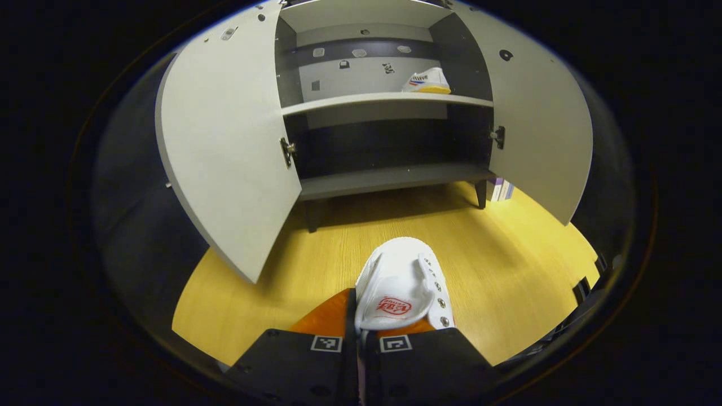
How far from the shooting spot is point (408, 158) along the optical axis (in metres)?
0.466

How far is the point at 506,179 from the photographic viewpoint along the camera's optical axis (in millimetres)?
305

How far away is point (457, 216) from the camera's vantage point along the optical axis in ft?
1.392

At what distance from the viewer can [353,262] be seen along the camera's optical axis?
0.342 m

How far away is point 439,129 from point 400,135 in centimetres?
14.9

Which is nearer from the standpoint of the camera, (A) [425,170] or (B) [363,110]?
(A) [425,170]

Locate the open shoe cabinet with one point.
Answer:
(383, 101)

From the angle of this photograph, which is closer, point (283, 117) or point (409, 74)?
point (283, 117)

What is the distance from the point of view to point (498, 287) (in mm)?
226

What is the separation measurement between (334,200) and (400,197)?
0.200 m

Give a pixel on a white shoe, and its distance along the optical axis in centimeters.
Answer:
(401, 287), 12.9 centimeters

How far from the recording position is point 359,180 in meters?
0.381

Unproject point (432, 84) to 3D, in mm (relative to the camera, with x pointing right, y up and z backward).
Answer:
(140, 271, -262)

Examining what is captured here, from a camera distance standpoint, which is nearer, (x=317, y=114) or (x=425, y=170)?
(x=425, y=170)

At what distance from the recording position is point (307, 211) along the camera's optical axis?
1.361 ft

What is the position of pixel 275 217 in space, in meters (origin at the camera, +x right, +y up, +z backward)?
(-0.127, -0.021, -0.245)

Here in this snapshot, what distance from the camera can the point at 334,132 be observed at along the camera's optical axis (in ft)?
1.741

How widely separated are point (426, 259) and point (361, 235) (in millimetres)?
253

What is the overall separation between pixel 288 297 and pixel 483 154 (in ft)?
1.920
